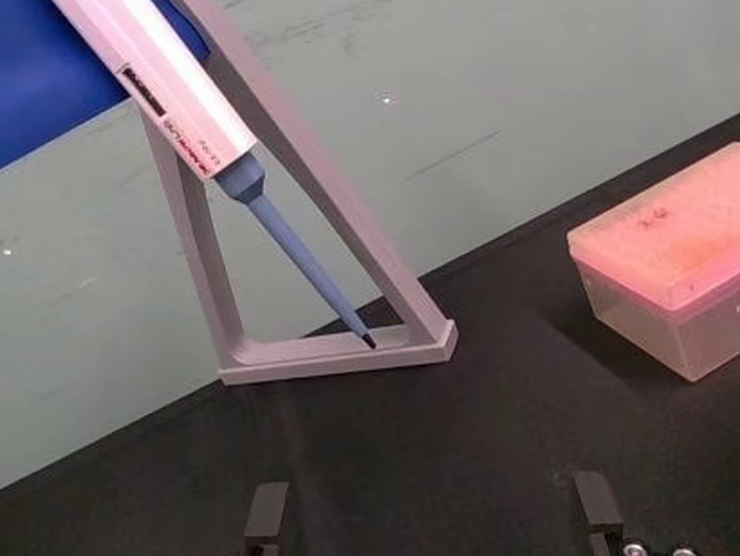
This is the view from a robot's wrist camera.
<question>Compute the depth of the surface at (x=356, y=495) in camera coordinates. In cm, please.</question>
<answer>34.1 centimeters</answer>
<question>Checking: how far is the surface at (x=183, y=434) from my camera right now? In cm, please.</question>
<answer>43.8 centimeters</answer>
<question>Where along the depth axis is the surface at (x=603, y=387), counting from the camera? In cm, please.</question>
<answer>32.8 centimeters</answer>
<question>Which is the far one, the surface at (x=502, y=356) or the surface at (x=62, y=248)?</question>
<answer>the surface at (x=62, y=248)</answer>
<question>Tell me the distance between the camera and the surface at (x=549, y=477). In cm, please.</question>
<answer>30.5 centimeters</answer>
